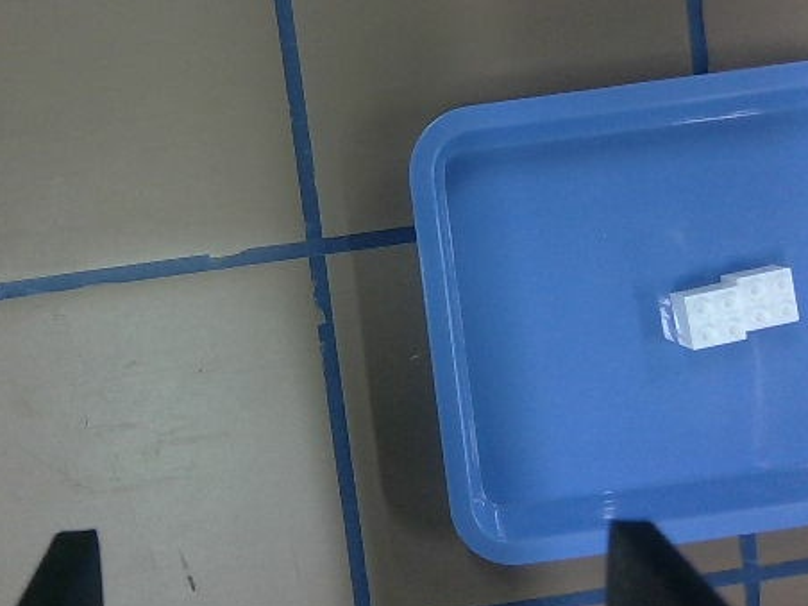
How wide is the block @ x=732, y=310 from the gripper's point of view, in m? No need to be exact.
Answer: 0.04
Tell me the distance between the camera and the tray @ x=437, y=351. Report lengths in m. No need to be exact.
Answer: 0.47
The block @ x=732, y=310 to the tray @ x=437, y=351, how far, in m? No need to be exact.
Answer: 0.17
